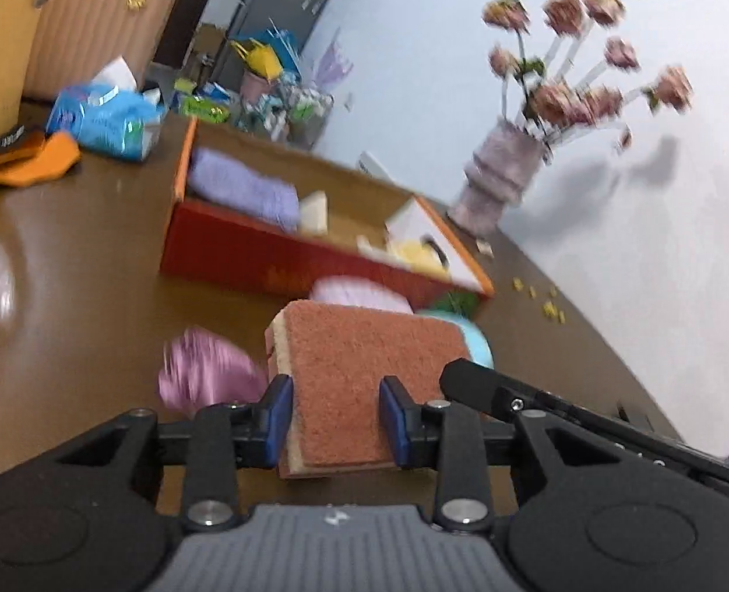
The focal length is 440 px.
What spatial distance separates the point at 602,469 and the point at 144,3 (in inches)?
24.80

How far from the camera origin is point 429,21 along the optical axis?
4.982ft

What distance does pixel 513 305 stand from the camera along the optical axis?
2.194ft

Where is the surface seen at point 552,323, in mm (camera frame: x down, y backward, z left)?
(48, -691, -319)

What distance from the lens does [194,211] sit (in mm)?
296

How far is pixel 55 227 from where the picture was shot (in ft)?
0.967

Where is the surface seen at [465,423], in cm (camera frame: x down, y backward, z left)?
(2.9, -9.6, -2.3)

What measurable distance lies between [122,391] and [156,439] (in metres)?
0.171

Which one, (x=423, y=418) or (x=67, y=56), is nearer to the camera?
(x=423, y=418)

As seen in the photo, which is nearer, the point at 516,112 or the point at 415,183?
the point at 516,112

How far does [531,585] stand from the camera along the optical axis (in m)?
0.045

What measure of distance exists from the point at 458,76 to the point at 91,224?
1346 mm

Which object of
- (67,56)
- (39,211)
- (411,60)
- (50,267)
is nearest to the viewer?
(50,267)

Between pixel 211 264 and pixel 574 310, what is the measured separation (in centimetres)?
75.5

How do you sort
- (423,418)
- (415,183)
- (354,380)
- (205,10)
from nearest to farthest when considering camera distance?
1. (423,418)
2. (354,380)
3. (415,183)
4. (205,10)

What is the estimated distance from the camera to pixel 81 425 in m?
0.194

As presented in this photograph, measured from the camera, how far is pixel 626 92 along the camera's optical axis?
2.571 ft

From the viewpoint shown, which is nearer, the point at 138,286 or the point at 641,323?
the point at 138,286

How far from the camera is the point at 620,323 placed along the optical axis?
0.774 m

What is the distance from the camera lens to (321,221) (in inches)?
20.25

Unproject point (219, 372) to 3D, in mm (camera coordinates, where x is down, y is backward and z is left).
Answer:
(43, -229, 80)

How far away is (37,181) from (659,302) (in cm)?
97.4

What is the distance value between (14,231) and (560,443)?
381mm
